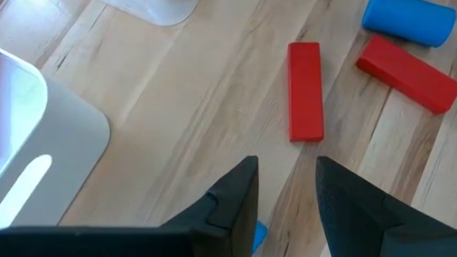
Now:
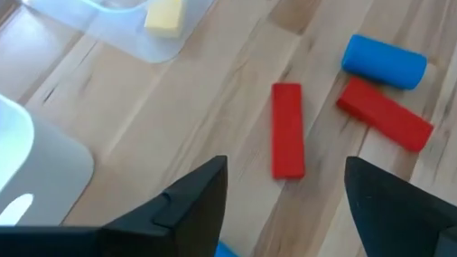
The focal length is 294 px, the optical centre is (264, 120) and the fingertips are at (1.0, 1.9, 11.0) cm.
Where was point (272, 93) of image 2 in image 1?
[289, 54]
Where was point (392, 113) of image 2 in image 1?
[416, 73]
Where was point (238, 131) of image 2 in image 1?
[254, 94]
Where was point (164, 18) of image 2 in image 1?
out of view
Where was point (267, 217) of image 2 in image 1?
[285, 181]
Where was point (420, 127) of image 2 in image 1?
[447, 86]
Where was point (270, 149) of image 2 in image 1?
[288, 112]
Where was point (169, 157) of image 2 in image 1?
[185, 121]
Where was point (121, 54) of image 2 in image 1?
[132, 19]
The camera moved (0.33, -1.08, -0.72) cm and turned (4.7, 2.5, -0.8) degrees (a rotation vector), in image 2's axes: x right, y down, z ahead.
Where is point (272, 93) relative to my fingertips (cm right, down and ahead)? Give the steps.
Match in image 1: (289, 54)
Lens distortion: small
Without the rotation = (289, 54) rotated by (-4.7, -2.5, 0.8) degrees = (277, 79)
Parallax in y = 79 - 93 = -14 px
Pixels from centre = 79 - 120 = -41 px
Depth = (focal length * move down - pixels from centre * move ahead) / parallax = (294 * (-1.08) - (-41) * (-0.72)) / (-14) = (-317.52 - 29.52) / (-14) = -347.04 / (-14) = 24.8 cm
Right of the camera = (x - centre x) * depth / focal length = (272 - 264) * 24.8 / 294 = 0.7 cm
Down from the camera = (y - centre y) * depth / focal length = (93 - 120) * 24.8 / 294 = -2.3 cm
From the fingertips = (right, down, depth) - fingertips = (0.7, -2.3, 24.8) - (1.0, 1.9, 11.0) = (-0.3, -4.2, 13.8) cm
Between the fingers? no
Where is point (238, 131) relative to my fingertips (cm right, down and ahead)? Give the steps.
Match in image 1: (254, 94)
Lens distortion: small
Without the rotation = (254, 94) rotated by (-4.7, -2.5, 0.8) degrees = (241, 118)
Parallax in y = 118 - 131 = -13 px
Pixels from centre = 118 - 120 = -2 px
Depth = (focal length * move down - pixels from centre * move ahead) / parallax = (294 * (-1.08) - (-2) * (-0.72)) / (-13) = (-317.52 - 1.44) / (-13) = -318.96 / (-13) = 24.5 cm
Right of the camera = (x - centre x) * depth / focal length = (238 - 264) * 24.5 / 294 = -2.2 cm
Down from the camera = (y - centre y) * depth / focal length = (131 - 120) * 24.5 / 294 = 0.9 cm
From the fingertips = (right, down, depth) - fingertips = (-2.2, 0.9, 24.5) - (1.0, 1.9, 11.0) = (-3.2, -1.0, 13.5) cm
Between the fingers? no
